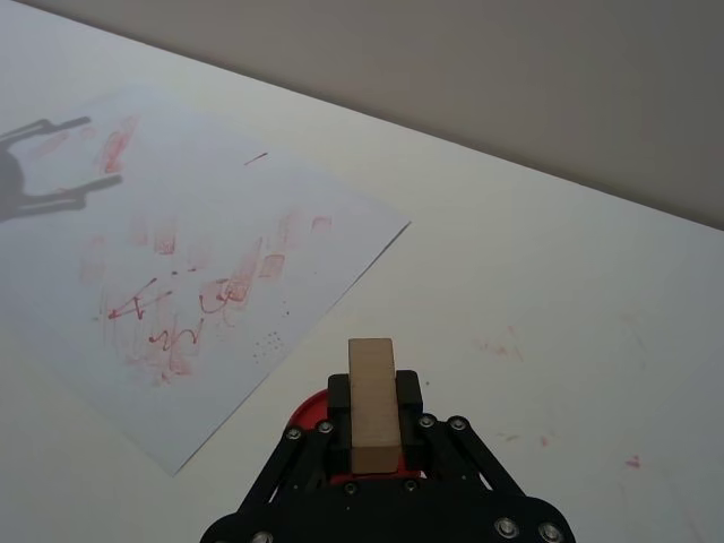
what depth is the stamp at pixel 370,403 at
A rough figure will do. Around 155 millimetres.
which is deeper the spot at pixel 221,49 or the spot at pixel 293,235 The spot at pixel 221,49.
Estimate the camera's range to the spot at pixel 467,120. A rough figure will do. Around 376 millimetres.
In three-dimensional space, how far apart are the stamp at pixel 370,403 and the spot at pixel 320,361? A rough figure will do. Around 100 millimetres.
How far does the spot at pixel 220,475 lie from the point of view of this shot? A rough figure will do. Around 216 millimetres.
